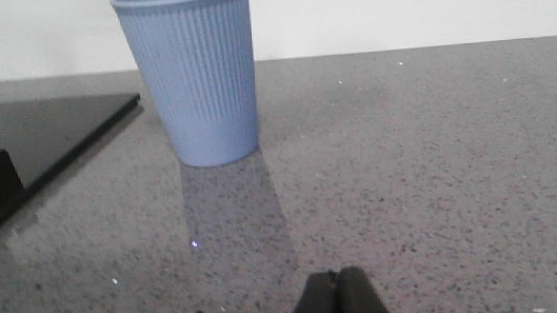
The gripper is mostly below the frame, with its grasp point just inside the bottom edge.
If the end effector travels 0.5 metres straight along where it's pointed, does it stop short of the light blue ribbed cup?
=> No.
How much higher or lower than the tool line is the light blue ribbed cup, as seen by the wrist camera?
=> 0.020 metres up.
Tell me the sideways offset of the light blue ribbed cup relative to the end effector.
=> 0.081 metres left.
